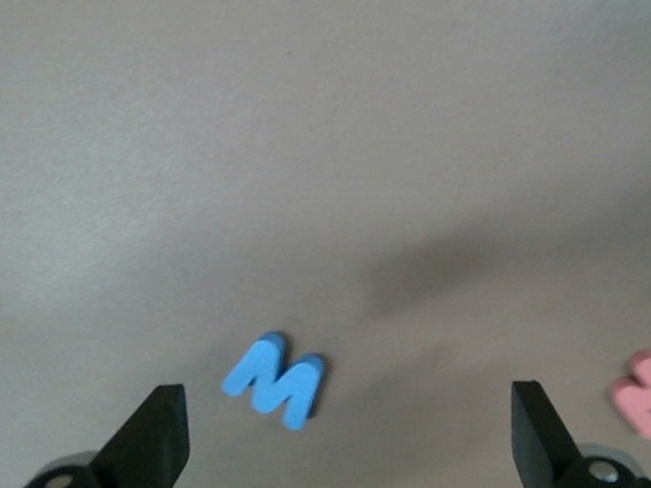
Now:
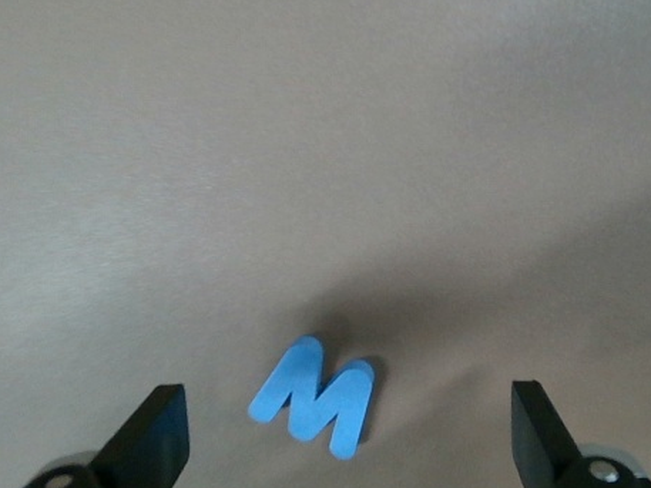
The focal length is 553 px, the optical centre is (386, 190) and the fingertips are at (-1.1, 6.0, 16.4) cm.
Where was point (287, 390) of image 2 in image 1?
[252, 373]
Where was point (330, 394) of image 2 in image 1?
[286, 379]
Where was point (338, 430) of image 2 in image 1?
[290, 407]
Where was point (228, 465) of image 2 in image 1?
[203, 427]
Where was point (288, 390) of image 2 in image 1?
[253, 373]
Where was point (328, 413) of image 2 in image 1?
[283, 394]
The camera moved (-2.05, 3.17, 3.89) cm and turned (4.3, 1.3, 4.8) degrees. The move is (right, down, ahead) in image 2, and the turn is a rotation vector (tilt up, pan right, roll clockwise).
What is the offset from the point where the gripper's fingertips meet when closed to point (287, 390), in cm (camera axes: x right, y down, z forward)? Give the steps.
In image 1: (252, 373)
Lens distortion: small
Corrected for the turn = (252, 373) rotated by (-4.3, -1.3, -4.8) degrees = (253, 433)
Shift in y = 433 - 390 = 43 px
Pixels from centre = 433 - 190 = 243 px
Depth = (focal length * move down - pixels from centre * move ahead) / shift = (553 * 3.17 - 243 * 3.89) / 43 = (1753.01 - 945.27) / 43 = 807.74 / 43 = 18.8 cm
Right of the camera = (x - centre x) * depth / focal length = (287 - 386) * 18.8 / 553 = -3.4 cm
Down from the camera = (y - centre y) * depth / focal length = (390 - 190) * 18.8 / 553 = 6.8 cm
Offset = (right, down, depth) - fingertips = (-3.4, 6.8, 18.8) - (-1.1, 6.0, 16.4) = (-2.3, 0.8, 2.4) cm
Between the fingers? no
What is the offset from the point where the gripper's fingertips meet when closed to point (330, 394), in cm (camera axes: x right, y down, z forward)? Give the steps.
In image 1: (286, 379)
Lens distortion: small
Corrected for the turn = (286, 379) rotated by (-4.3, -1.3, -4.8) degrees = (288, 436)
Shift in x = 288 - 330 = -42 px
Pixels from centre = 288 - 386 = -98 px
Depth = (focal length * move right - pixels from centre * move ahead) / shift = (553 * (-2.05) - (-98) * 3.89) / (-42) = (-1133.65 - (-381.22)) / (-42) = -752.43 / (-42) = 17.9 cm
Right of the camera = (x - centre x) * depth / focal length = (330 - 386) * 17.9 / 553 = -1.8 cm
Down from the camera = (y - centre y) * depth / focal length = (394 - 190) * 17.9 / 553 = 6.6 cm
Offset = (right, down, depth) - fingertips = (-1.8, 6.6, 17.9) - (-1.1, 6.0, 16.4) = (-0.7, 0.6, 1.5) cm
Between the fingers? maybe
